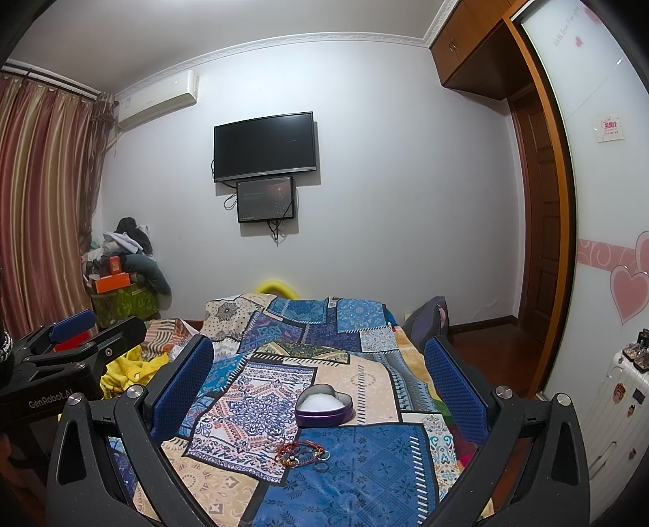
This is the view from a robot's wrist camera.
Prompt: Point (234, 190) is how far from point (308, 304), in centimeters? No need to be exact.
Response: The distance is about 104cm.

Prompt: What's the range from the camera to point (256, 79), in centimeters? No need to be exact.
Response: 150cm, roughly.

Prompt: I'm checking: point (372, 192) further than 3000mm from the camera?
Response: Nope

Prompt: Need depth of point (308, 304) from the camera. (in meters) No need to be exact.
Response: Approximately 1.16m.

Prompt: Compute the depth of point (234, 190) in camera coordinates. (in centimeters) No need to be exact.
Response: Roughly 167cm from the viewpoint.

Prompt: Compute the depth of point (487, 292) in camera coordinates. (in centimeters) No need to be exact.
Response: Point (487, 292) sits about 173cm away.

